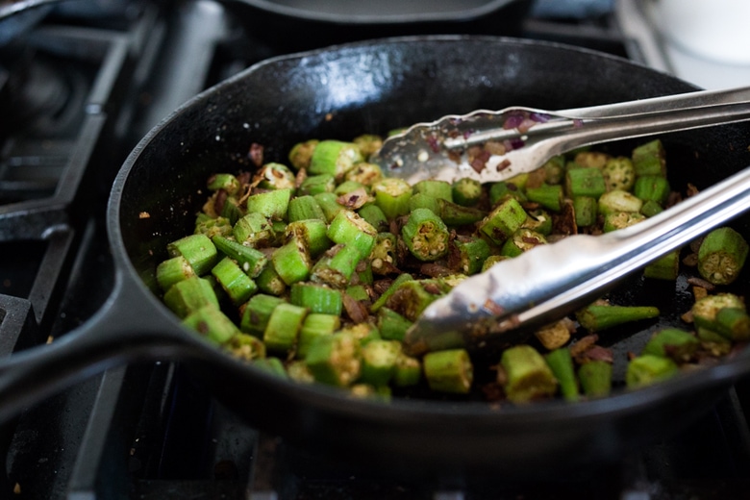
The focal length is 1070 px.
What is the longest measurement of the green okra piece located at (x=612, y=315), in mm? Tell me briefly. Best guess, 31 mm.
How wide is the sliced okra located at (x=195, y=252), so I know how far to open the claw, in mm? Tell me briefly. 13 mm or so.
